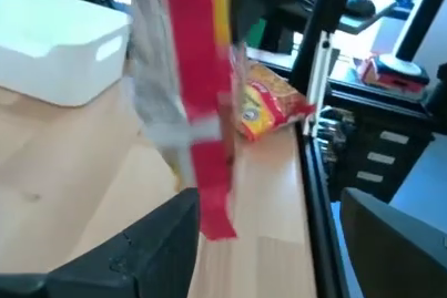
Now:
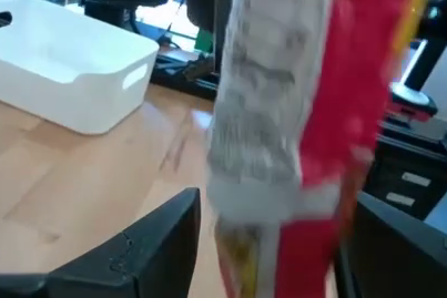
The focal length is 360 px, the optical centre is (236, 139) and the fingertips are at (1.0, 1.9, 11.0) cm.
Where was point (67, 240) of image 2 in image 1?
[49, 200]
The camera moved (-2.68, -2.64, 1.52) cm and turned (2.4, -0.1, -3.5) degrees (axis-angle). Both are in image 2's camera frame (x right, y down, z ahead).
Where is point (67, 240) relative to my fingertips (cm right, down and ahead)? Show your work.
Same point in image 1: (49, 200)
Lens distortion: small
Corrected for the turn = (49, 200) rotated by (-2.4, 0.1, 3.5) degrees = (45, 204)
Parallax in y = 204 - 240 = -36 px
Pixels from centre = 204 - 139 = 65 px
Depth = (focal length · move down - pixels from centre · move ahead) / parallax = (360 · (-2.64) - 65 · 1.52) / (-36) = (-950.4 - 98.8) / (-36) = -1049.2 / (-36) = 29.1 cm
Right of the camera = (x - centre x) · depth / focal length = (67 - 236) · 29.1 / 360 = -13.7 cm
Down from the camera = (y - centre y) · depth / focal length = (240 - 139) · 29.1 / 360 = 8.2 cm
Offset = (right, down, depth) - fingertips = (-13.7, 8.2, 29.1) - (1.0, 1.9, 11.0) = (-14.7, 6.3, 18.1) cm
Between the fingers? no
